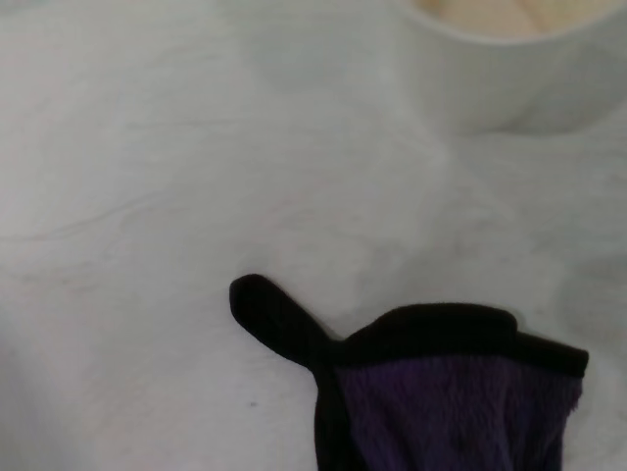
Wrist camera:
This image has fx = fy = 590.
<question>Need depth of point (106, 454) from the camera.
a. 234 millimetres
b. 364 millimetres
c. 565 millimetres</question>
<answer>a</answer>
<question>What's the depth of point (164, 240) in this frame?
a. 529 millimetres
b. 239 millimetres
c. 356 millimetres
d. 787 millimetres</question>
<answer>b</answer>
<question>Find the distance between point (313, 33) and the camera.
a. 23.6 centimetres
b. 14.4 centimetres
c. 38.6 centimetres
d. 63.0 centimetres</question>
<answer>a</answer>
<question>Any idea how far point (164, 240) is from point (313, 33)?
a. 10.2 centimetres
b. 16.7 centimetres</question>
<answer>a</answer>
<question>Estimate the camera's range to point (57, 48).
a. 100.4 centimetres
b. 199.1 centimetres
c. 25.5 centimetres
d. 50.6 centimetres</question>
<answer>c</answer>
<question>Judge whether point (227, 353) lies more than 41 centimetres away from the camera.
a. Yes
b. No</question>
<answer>b</answer>
